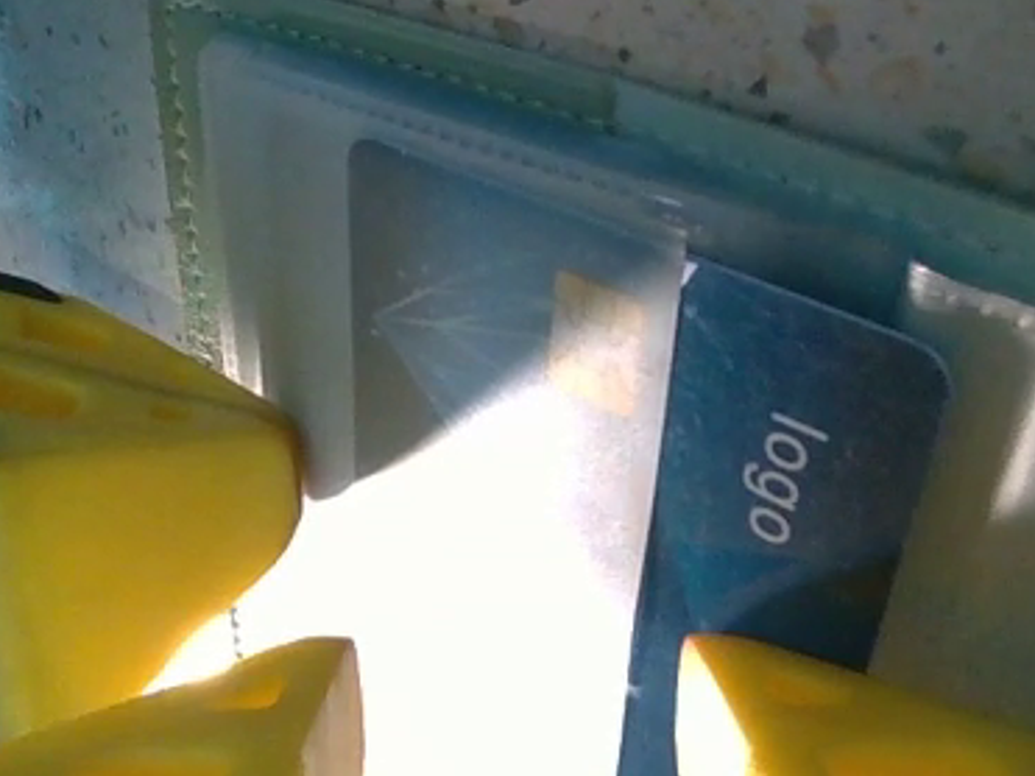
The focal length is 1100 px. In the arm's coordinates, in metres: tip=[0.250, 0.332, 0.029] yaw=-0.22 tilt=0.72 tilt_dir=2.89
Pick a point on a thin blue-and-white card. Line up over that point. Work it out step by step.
Thin blue-and-white card: at (793, 442)
Where the gripper would land: (589, 629)
Error right in the picture ≈ 0.017 m
Error up in the picture ≈ 0.026 m
Picture right, in the arm's axes = (cos(yaw), sin(yaw)) = (cos(-0.22), sin(-0.22)) = (0.976, -0.218)
Picture up, in the arm's axes = (-sin(yaw), cos(yaw)) = (0.218, 0.976)
Move = error right × picture right + error up × picture up = 0.017 × (0.976, -0.218) + 0.026 × (0.218, 0.976) = (0.022, 0.022) m
Goal = tip + move = (0.250, 0.332) + (0.022, 0.022) = (0.272, 0.354) m
Distance to move = √(0.022² + 0.022²) = 0.031 m
Lined up before the move (within 0.02 m)? 0.031 ≥ 0.02, so no
